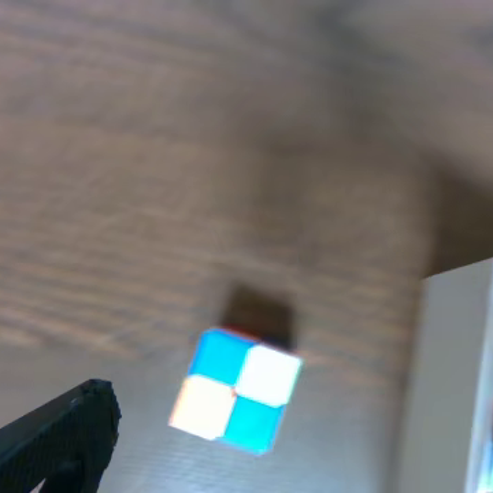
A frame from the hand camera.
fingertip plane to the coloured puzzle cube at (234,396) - 9.7 cm
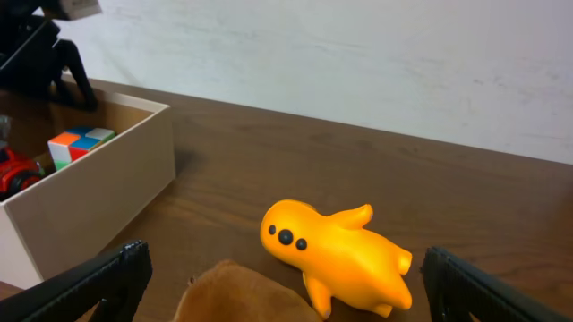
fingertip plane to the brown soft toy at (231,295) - 6.7 cm
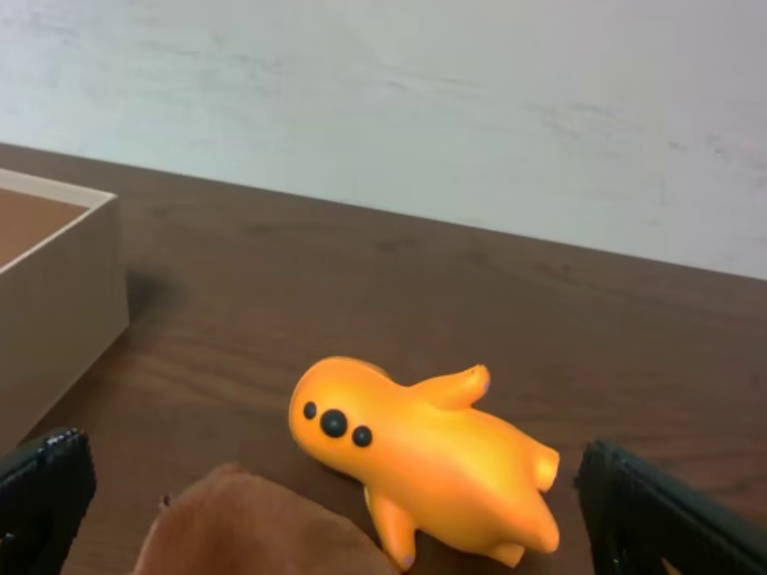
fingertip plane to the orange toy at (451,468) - 10.9 cm
